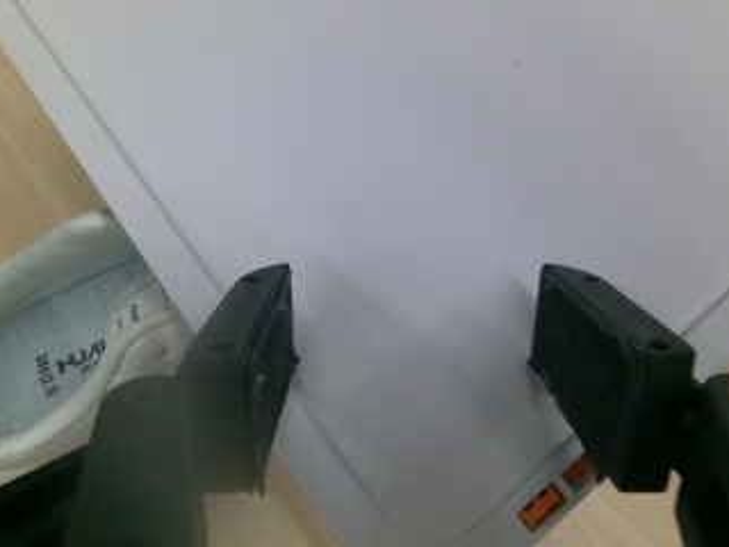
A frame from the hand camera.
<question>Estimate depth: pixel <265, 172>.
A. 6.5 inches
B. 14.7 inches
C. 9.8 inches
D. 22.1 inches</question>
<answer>A</answer>
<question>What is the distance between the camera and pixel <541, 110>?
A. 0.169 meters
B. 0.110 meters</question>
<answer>A</answer>
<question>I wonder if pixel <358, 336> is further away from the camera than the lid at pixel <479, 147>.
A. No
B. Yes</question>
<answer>A</answer>
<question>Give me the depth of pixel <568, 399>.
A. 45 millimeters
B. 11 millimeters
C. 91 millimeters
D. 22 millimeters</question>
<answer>C</answer>
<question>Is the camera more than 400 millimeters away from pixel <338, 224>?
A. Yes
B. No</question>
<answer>B</answer>
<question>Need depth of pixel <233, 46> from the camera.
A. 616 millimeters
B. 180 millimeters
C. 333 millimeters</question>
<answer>B</answer>
